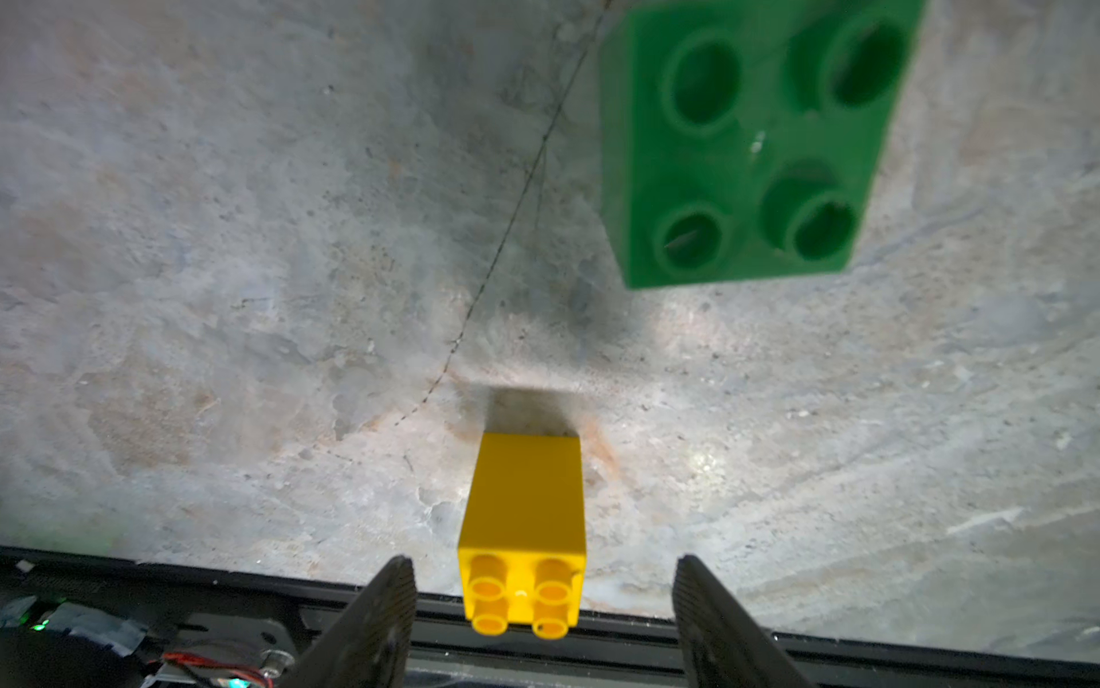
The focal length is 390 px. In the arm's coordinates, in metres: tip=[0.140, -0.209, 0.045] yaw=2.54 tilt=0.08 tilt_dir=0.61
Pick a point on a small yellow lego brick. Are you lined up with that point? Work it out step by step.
Small yellow lego brick: pixel (525, 506)
Where the gripper would land: (543, 570)
Offset right in the image ≈ -0.006 m
Offset up in the image ≈ 0.007 m
Image right, in the arm's axes = (cos(yaw), sin(yaw)) = (cos(2.54), sin(2.54)) = (-0.824, 0.566)
Image up, in the arm's axes = (-sin(yaw), cos(yaw)) = (-0.566, -0.824)
Move = offset right × image right + offset up × image up = -0.006 × (-0.824, 0.566) + 0.007 × (-0.566, -0.824) = (0.001, -0.009) m
New position = tip + move = (0.140, -0.209) + (0.001, -0.009) = (0.141, -0.218) m
Distance to move = √(0.001² + (-0.009)²) = 0.009 m
Lined up (within 0.02 m)? 0.009 < 0.02, so yes
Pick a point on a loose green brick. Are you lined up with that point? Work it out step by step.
Loose green brick: pixel (738, 137)
Where the gripper would land: (543, 570)
Offset right in the image ≈ 0.024 m
Offset up in the image ≈ 0.089 m
Image right, in the arm's axes = (cos(yaw), sin(yaw)) = (cos(2.54), sin(2.54)) = (-0.824, 0.566)
Image up, in the arm's axes = (-sin(yaw), cos(yaw)) = (-0.566, -0.824)
Move = offset right × image right + offset up × image up = 0.024 × (-0.824, 0.566) + 0.089 × (-0.566, -0.824) = (-0.070, -0.060) m
New position = tip + move = (0.140, -0.209) + (-0.070, -0.060) = (0.070, -0.269) m
Distance to move = √((-0.070)² + (-0.060)²) = 0.092 m
Lined up (within 0.02 m)? 0.092 ≥ 0.02, so no
